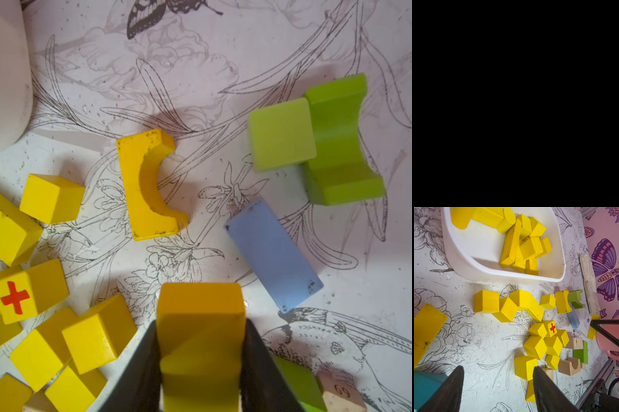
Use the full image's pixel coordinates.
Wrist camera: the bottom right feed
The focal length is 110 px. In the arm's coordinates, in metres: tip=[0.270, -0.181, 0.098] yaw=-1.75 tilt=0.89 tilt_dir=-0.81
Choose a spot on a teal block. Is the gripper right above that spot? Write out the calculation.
Teal block: pixel (421, 386)
Spot straight below the gripper: (463, 356)
Error right in the picture ≈ -0.049 m
Error up in the picture ≈ -0.022 m
Picture right, in the arm's axes = (cos(yaw), sin(yaw)) = (cos(-1.75), sin(-1.75)) = (-0.178, -0.984)
Picture up, in the arm's axes = (-sin(yaw), cos(yaw)) = (0.984, -0.178)
Move = error right × picture right + error up × picture up = -0.049 × (-0.178, -0.984) + (-0.022) × (0.984, -0.178) = (-0.013, 0.052) m
New position = tip + move = (0.270, -0.181) + (-0.013, 0.052) = (0.257, -0.129) m
Distance to move = √((-0.013)² + 0.052²) = 0.054 m
Lined up (within 0.02 m)? 0.054 ≥ 0.02, so no
